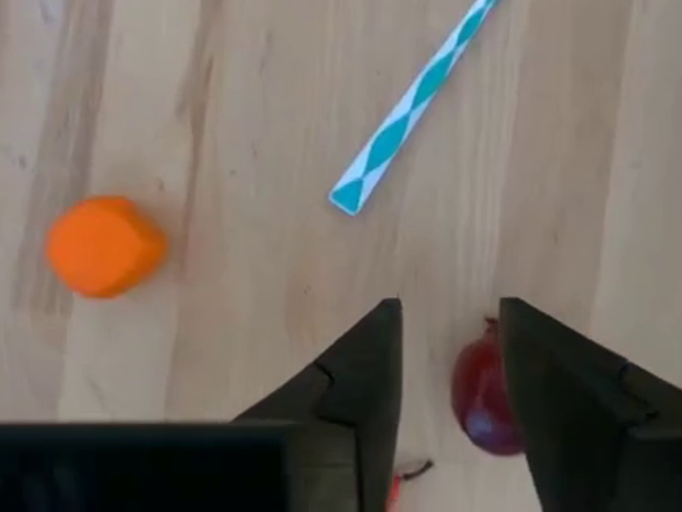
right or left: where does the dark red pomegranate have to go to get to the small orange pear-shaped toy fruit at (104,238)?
Left
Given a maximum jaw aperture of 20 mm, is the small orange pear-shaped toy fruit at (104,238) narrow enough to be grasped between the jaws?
No
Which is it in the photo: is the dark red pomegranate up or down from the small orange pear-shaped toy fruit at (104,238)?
Down
